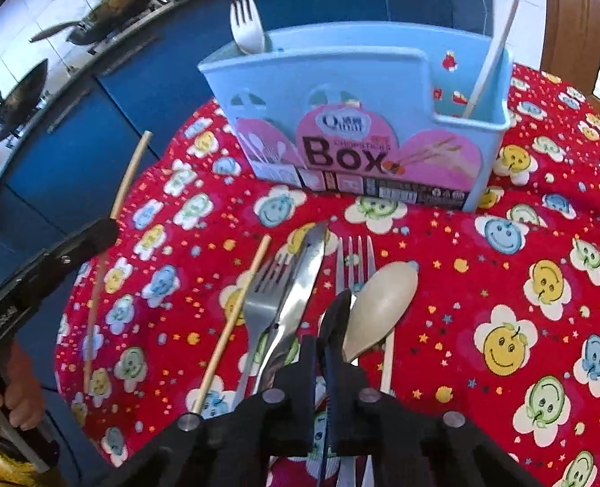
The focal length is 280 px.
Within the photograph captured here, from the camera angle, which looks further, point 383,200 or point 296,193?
point 296,193

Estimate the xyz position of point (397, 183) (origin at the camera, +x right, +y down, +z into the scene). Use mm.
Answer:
(63, -41, 170)

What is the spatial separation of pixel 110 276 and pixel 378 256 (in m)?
0.257

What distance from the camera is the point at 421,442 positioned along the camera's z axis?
53 millimetres

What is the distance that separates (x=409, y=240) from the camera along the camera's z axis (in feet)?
0.531

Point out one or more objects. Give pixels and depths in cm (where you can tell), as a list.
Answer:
- knife (305, 275): 16.6 cm
- pale stick (491, 55)
- black spoon (338, 315): 13.0 cm
- chopstick (130, 171): 14.6 cm
- red cloth (518, 275): 12.5 cm
- white plastic fork (247, 23)

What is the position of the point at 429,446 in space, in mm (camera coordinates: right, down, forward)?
(35, 54, 53)

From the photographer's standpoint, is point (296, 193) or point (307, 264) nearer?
point (307, 264)

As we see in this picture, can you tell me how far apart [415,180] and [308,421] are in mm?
151

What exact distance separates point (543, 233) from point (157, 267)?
0.300 meters

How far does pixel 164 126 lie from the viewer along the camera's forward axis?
0.626 m

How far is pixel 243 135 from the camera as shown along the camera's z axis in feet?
0.618

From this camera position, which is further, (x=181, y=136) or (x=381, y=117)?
(x=181, y=136)

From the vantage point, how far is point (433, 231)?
159 millimetres

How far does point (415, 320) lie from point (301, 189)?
0.128m

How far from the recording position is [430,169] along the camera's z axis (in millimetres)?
150

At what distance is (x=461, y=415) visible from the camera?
5.7 centimetres

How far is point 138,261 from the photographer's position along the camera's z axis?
23.1cm
